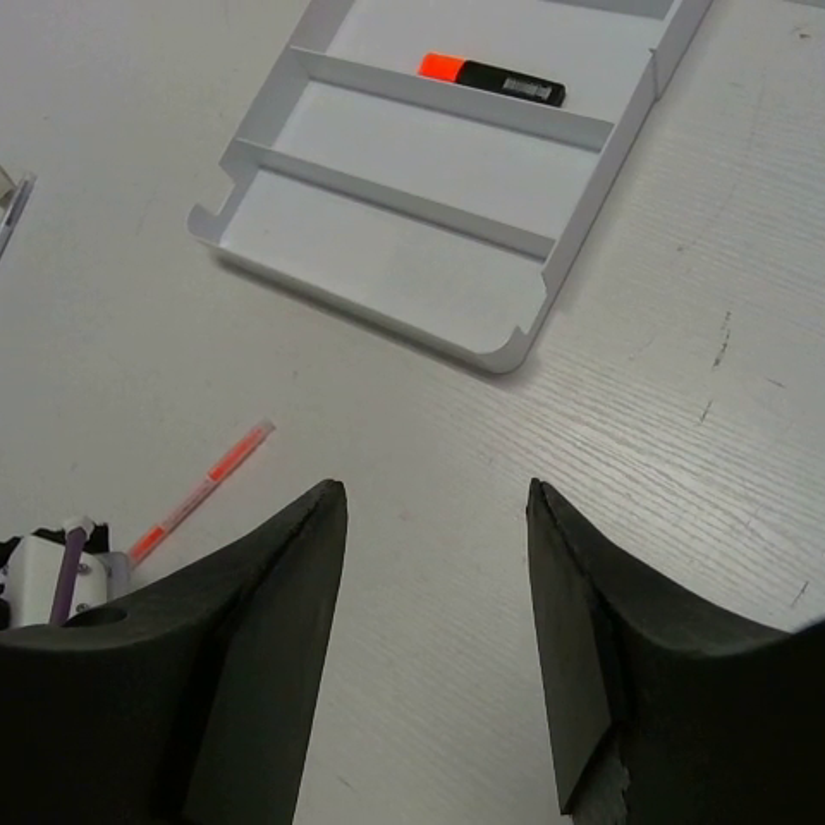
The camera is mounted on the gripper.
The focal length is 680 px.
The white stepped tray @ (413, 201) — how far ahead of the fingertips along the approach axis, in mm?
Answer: about 309mm
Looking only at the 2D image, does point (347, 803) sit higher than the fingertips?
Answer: no
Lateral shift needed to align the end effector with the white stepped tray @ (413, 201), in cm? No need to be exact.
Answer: left: 3cm
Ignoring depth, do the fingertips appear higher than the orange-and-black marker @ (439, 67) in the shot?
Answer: no
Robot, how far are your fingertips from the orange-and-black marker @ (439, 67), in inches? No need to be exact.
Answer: about 16in
